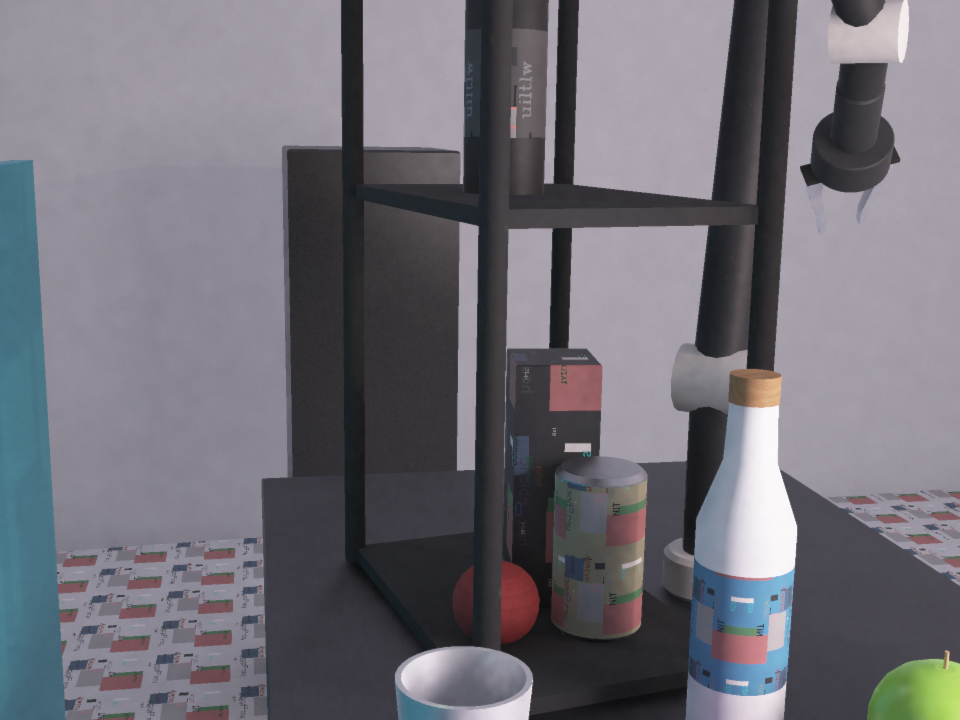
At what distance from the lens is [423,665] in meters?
0.572

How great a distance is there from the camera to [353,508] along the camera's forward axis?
100.2cm

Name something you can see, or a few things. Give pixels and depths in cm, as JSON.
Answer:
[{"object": "bottle", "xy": [743, 567], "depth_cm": 68.2}]

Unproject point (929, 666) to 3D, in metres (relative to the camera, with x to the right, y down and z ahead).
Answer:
(0.256, 0.174, 0.662)

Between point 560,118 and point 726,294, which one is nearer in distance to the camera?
point 726,294

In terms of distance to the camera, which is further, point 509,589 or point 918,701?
point 509,589

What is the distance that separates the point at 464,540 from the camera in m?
1.036

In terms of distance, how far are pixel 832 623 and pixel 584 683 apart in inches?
9.49

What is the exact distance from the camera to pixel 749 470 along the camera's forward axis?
0.684 m

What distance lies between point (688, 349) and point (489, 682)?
1.369 feet

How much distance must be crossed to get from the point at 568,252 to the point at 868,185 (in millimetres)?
358

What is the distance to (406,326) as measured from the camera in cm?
204.8

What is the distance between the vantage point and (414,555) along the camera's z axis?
0.998 metres

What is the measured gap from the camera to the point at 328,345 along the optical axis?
2.029 m

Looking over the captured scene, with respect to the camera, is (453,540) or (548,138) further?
(548,138)

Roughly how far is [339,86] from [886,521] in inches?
78.45

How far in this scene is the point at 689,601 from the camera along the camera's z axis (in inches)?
36.84

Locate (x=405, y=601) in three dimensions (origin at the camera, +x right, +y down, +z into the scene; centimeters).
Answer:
(-5.8, 18.7, 90.0)
